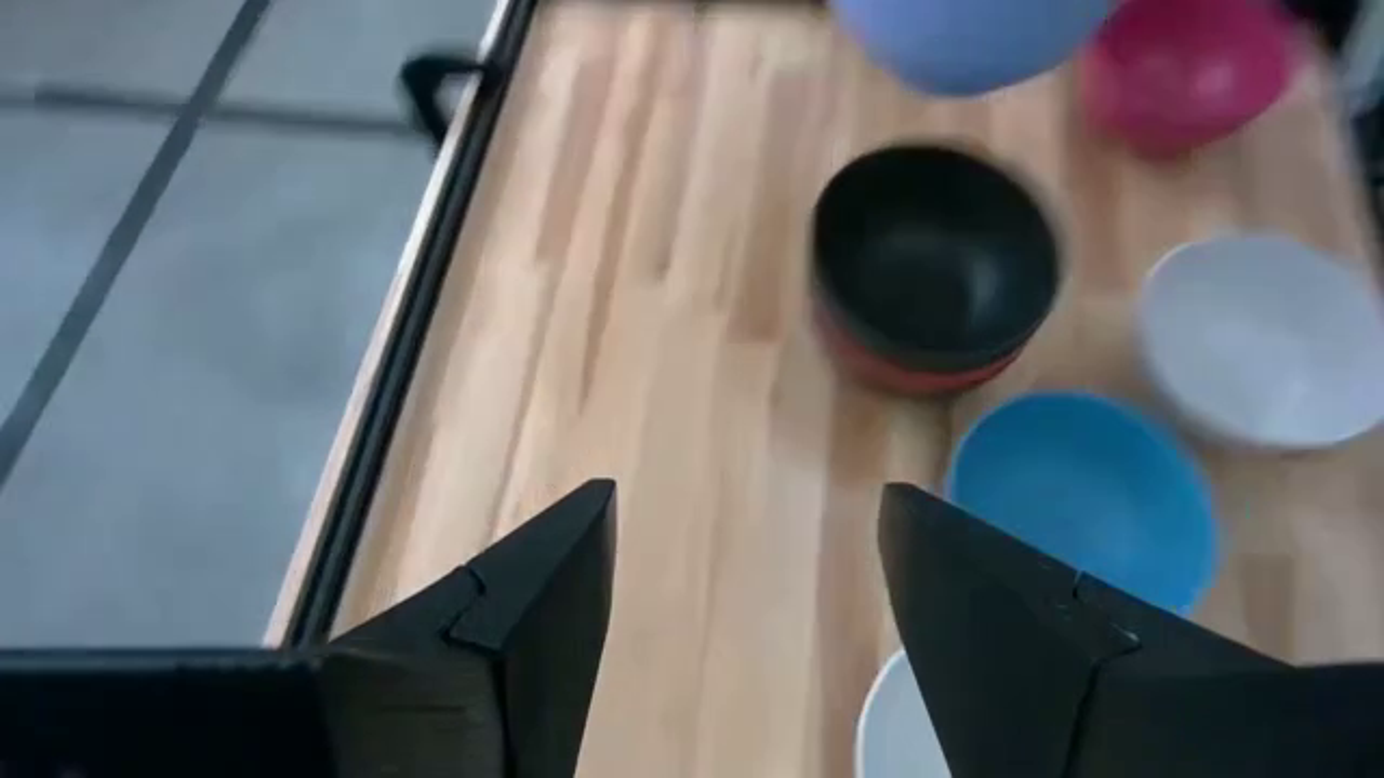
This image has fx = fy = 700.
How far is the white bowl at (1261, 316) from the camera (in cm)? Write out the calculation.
Real span ≈ 14.3 cm
Opposite edges: (1261, 234), (1261, 446)
Span in the image = 446 - 234 = 212 px
Distance from the camera = focal length · real span / span in the image = 700 · 14.3 / 212 = 47.2 cm
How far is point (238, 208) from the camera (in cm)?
175.4
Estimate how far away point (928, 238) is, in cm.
48.1
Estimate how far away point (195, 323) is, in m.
1.616
